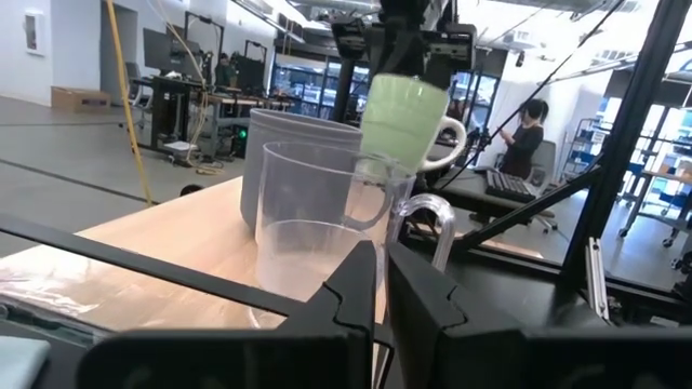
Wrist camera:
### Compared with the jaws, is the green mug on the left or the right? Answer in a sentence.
To reach the green mug, the hand has to go right.

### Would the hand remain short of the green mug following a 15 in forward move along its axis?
no

